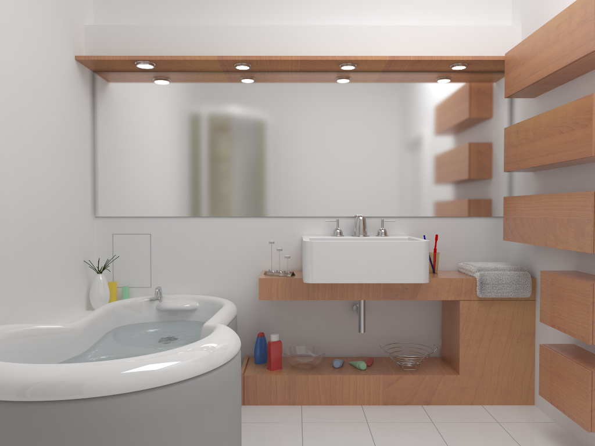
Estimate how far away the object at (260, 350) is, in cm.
307.4
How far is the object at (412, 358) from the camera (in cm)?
299.7
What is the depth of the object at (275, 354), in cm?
295.9
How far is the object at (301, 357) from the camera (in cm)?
301.0
